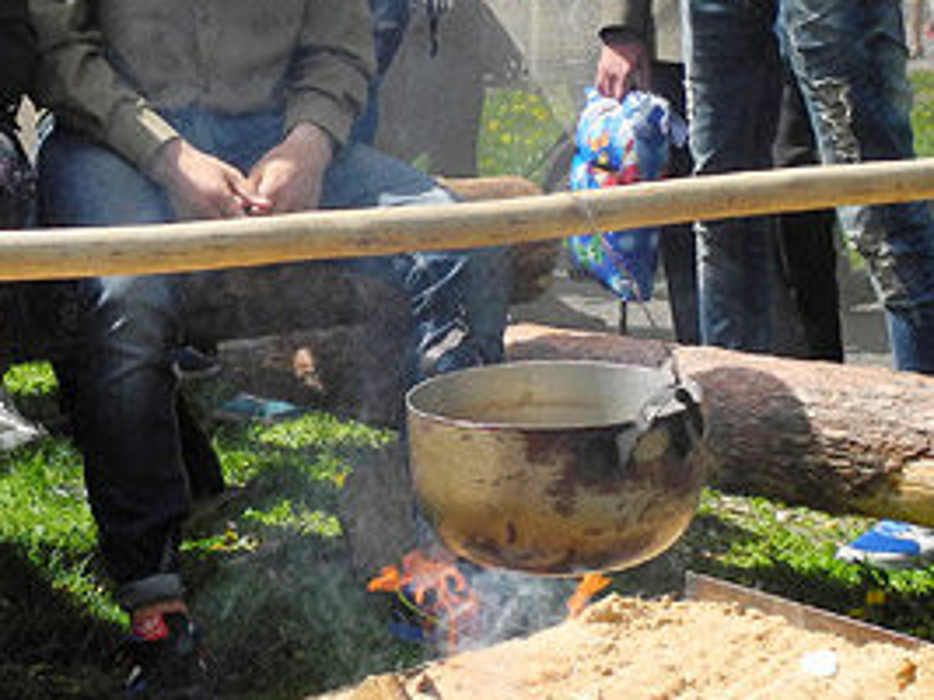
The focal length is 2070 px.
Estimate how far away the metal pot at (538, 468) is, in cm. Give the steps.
Opposite edges: (409, 468), (706, 468)
Actual size ≈ 38.9 cm
Size in pixels = 706 - 409 = 297 px
Distance = focal length · actual size / size in pixels = 2070 · 38.9 / 297 = 271.1 cm
